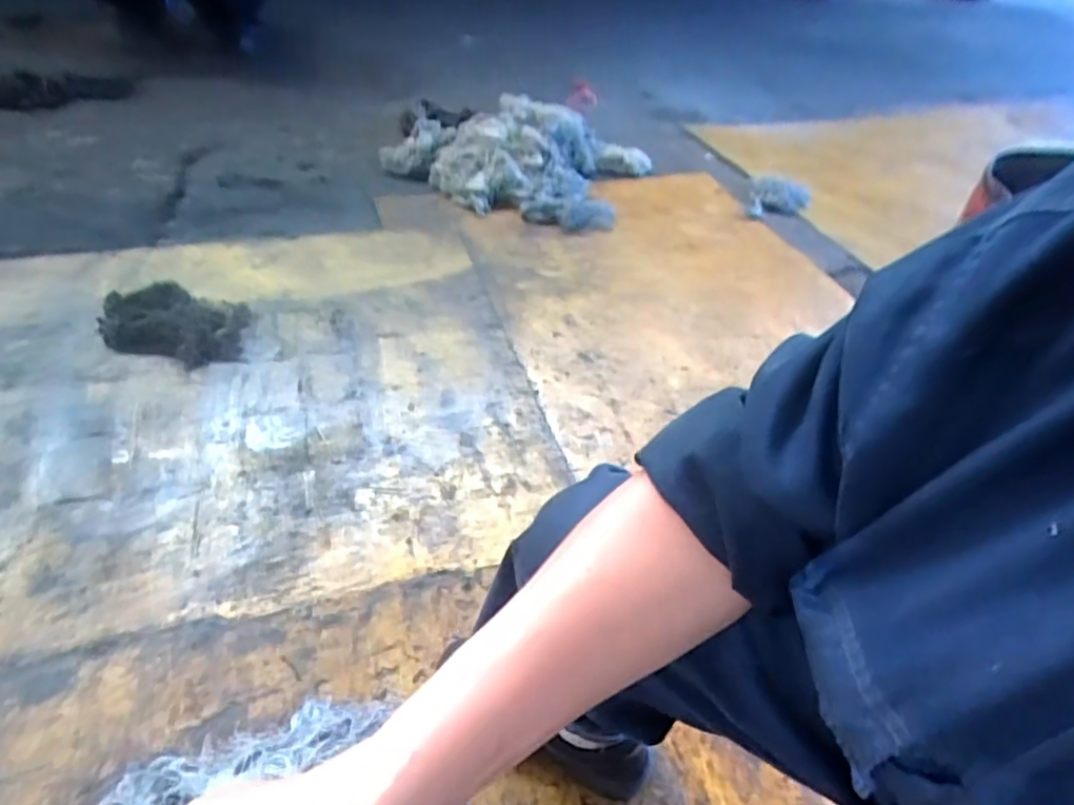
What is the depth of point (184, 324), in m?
1.19
